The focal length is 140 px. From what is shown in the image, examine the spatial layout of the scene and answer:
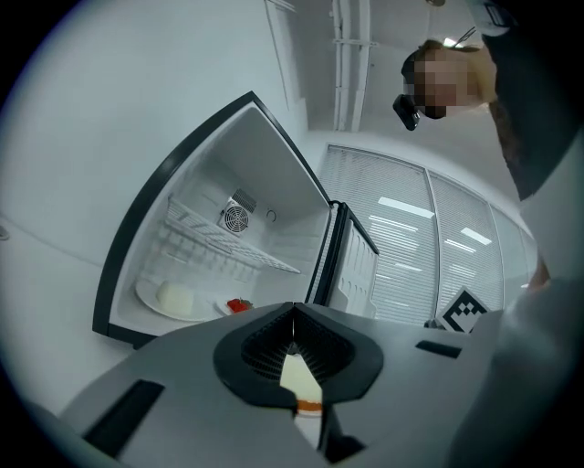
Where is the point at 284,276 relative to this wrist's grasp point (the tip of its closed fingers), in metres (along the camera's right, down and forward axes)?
(-0.032, 0.081, 0.317)

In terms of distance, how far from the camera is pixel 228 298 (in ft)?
1.31

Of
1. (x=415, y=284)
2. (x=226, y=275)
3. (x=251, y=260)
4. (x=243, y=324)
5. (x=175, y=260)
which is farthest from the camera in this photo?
(x=415, y=284)

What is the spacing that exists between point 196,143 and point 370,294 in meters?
0.76

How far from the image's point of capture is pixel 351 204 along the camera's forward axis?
107.0 cm

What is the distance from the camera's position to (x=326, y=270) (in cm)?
37.5

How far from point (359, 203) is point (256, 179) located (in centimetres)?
94.1

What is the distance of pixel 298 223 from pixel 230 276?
0.30 metres

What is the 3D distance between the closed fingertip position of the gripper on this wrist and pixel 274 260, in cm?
21.7

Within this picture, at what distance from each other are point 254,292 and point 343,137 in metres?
1.70

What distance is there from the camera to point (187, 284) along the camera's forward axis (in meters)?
0.31

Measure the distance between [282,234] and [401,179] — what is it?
4.304 feet

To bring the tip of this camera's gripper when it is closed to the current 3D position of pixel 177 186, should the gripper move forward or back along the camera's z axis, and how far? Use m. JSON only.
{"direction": "forward", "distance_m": 0.047}

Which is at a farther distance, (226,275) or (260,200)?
(260,200)

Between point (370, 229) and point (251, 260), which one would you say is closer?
point (251, 260)

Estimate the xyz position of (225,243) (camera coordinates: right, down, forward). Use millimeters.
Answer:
(-172, 24, 339)

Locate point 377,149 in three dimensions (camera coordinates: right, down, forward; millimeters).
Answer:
(888, -883, 1165)

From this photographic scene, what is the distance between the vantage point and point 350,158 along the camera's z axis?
122.0cm

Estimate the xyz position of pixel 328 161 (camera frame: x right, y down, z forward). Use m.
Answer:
(0.368, -0.724, 1.248)

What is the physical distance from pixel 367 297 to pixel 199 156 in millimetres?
745

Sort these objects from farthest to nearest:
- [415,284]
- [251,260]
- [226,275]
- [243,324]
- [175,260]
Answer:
[415,284], [251,260], [226,275], [175,260], [243,324]

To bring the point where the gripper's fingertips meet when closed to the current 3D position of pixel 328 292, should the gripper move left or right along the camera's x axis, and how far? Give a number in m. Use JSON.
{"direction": "right", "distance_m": 0.092}

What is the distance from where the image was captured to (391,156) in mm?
1090

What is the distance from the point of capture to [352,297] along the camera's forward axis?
1.549ft

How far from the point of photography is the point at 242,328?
66mm

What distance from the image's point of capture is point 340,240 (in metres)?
0.40
